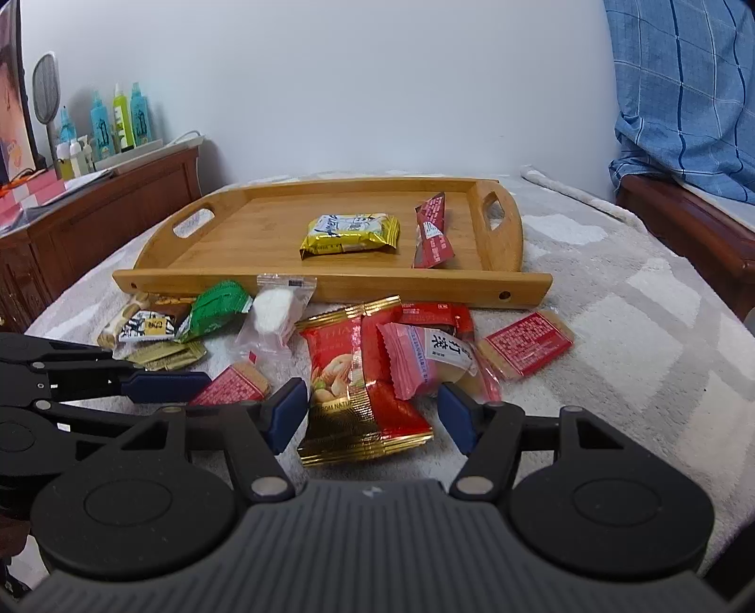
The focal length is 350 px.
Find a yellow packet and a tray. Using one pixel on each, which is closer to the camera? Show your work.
Yellow packet: pixel (368, 230), depth: about 29.5 cm
Tray: pixel (255, 233), depth: about 35.9 cm
Compare the depths: 29.5 < 35.9
Closer: yellow packet
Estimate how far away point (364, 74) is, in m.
0.619
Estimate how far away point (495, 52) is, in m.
0.538
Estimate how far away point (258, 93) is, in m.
0.675
